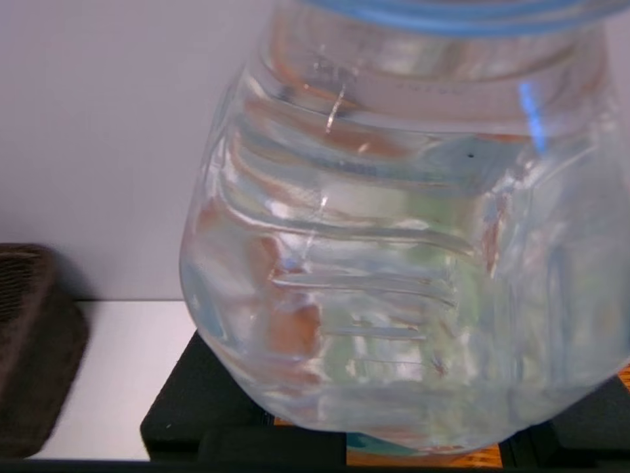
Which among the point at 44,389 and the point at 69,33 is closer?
the point at 69,33

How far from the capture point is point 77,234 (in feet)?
1.251

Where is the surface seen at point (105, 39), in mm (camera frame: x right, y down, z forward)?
(-115, -108, 239)

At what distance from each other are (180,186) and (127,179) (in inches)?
1.53

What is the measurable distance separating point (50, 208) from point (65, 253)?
66mm

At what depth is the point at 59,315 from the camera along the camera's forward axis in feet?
1.281

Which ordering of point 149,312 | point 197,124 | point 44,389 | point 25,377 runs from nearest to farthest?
point 197,124
point 25,377
point 44,389
point 149,312

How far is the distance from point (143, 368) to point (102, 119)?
24.5 cm

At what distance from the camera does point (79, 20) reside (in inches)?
9.16

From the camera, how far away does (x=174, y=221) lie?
0.352m

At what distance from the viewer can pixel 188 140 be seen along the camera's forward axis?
0.936 ft

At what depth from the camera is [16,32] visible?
0.242 m

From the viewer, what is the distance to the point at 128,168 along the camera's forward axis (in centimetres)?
31.2

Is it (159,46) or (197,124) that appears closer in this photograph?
(159,46)

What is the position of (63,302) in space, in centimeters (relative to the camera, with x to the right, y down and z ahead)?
(-22.7, 6.0, 39.6)

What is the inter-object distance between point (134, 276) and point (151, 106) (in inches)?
8.44

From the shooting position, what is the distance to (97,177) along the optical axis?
1.060 feet

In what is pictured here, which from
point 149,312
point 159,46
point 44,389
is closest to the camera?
point 159,46

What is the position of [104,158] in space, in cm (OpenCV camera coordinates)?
(-14.8, -5.5, 30.7)

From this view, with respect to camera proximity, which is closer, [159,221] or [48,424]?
[159,221]

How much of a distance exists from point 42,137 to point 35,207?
84mm

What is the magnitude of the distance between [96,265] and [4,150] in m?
0.139

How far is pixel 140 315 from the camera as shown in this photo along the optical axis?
0.458 metres
